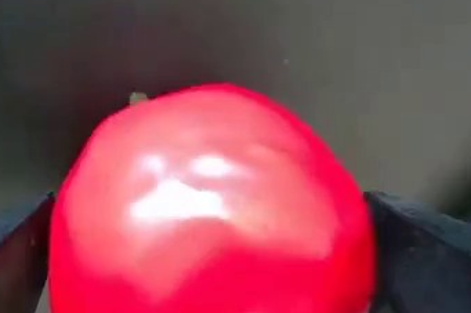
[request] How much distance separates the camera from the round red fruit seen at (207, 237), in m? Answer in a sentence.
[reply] The depth is 0.080 m.
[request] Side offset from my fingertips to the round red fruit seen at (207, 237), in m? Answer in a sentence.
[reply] I'd say 0.005 m to the left.
